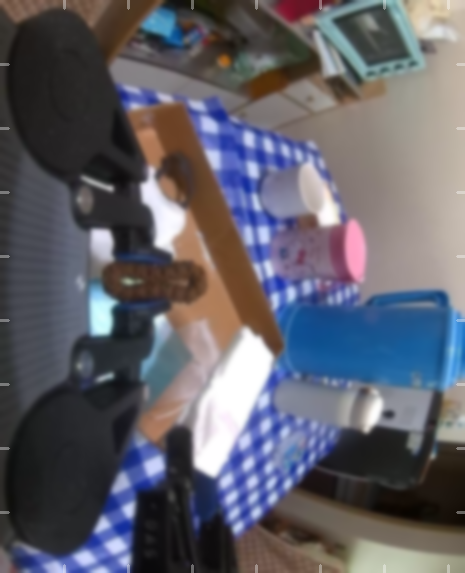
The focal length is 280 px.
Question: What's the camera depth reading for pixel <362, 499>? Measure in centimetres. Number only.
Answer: 252.5

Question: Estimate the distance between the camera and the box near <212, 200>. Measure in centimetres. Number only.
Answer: 30.8

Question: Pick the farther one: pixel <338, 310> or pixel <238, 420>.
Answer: pixel <338, 310>

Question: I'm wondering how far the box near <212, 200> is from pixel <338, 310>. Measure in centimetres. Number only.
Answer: 26.3

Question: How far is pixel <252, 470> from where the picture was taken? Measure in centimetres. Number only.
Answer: 43.3

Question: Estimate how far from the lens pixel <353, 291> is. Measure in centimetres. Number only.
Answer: 72.9

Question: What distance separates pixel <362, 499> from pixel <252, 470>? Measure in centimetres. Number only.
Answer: 358.9

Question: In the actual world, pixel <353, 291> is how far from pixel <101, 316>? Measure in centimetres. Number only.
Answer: 67.3

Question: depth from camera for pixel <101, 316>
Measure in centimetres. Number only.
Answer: 23.1

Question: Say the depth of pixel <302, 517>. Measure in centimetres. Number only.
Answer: 149.2

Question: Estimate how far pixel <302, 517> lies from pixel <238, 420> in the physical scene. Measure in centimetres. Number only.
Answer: 212.0

